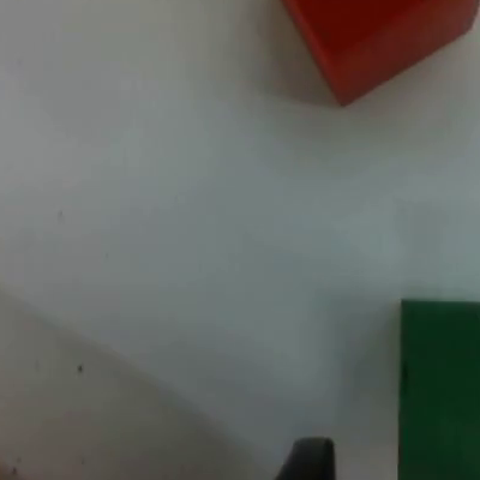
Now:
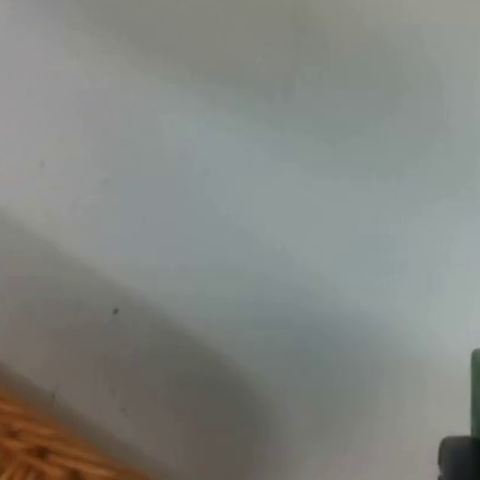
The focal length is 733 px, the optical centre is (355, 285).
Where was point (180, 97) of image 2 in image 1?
[131, 115]
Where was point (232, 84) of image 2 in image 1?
[190, 96]
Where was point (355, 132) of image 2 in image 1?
[340, 144]
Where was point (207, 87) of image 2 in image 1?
[161, 101]
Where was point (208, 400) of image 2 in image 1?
[186, 470]
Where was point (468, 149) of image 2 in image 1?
[475, 156]
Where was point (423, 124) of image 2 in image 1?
[419, 129]
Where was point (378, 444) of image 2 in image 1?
out of view
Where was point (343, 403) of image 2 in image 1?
[345, 465]
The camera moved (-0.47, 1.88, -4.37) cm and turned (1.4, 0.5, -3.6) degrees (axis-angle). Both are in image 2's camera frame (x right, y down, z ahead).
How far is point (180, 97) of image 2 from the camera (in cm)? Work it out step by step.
Match in image 1: (131, 115)
Lens distortion: small
With the camera's turn undone = (131, 115) rotated by (-1.4, -0.5, 3.6) degrees = (136, 119)
Parallax in x = 136 - 180 = -44 px
Pixels from centre = 136 - 355 = -219 px
Depth = (focal length × move right - pixels from centre × move ahead) / parallax = (733 × (-0.47) - (-219) × (-4.37)) / (-44) = (-344.51 - 957.03) / (-44) = -1301.54 / (-44) = 29.6 cm
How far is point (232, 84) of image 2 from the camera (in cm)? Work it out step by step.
Match in image 1: (190, 96)
Lens distortion: small
With the camera's turn undone = (190, 96) rotated by (-1.4, -0.5, 3.6) degrees = (196, 105)
Parallax in x = 196 - 232 = -36 px
Pixels from centre = 196 - 355 = -159 px
Depth = (focal length × move right - pixels from centre × move ahead) / parallax = (733 × (-0.47) - (-159) × (-4.37)) / (-36) = (-344.51 - 694.83) / (-36) = -1039.34 / (-36) = 28.9 cm
